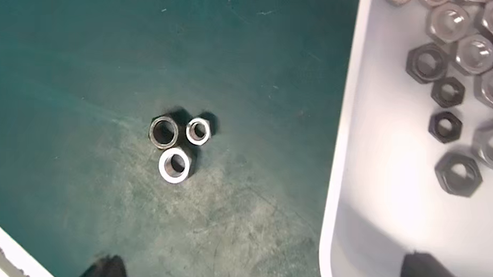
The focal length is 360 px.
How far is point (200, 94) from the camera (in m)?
0.273
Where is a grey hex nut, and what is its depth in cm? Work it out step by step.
Pixel: (456, 170)
Endpoints: (445, 191), (471, 157)
Apparent size = √((471 - 445)² + (191 - 157)²) = 43 px
Physical size ≈ 2.7 cm
Depth = focal length · physical size / apparent size = 360 · 2.7 / 43 = 22.6 cm
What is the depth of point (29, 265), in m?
0.286
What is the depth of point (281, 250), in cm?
26.0
